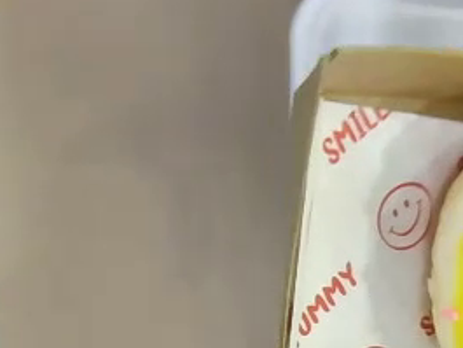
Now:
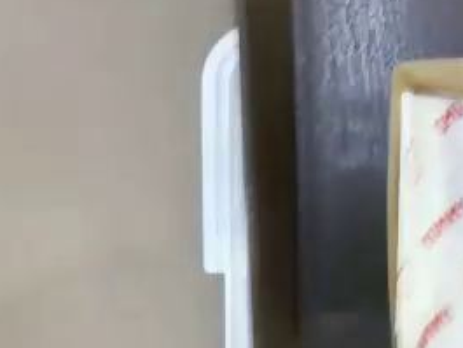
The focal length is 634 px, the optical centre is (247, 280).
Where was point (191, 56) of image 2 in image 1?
[266, 9]
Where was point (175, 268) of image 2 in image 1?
[249, 227]
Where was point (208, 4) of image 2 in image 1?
out of view
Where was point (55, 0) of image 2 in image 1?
out of view
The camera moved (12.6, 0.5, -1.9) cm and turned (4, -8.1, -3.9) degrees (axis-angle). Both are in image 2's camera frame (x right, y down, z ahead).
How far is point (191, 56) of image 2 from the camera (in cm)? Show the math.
Same point in image 1: (266, 9)
Lens distortion: too large to triangulate
Depth: about 44.2 cm
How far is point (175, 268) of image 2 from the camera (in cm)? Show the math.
Same point in image 1: (249, 227)
Lens distortion: small
With the camera's turn undone = (249, 227) rotated by (-4, 8.1, 3.9) degrees = (341, 274)
Shift in x = 341 - 175 = 166 px
Pixels from centre = 341 - 247 = 94 px
Depth = (focal length * move right - pixels from centre * move ahead) / shift = (634 * 12.6 - 94 * (-1.9)) / 166 = (7988.4 - (-178.6)) / 166 = 8167 / 166 = 49.2 cm
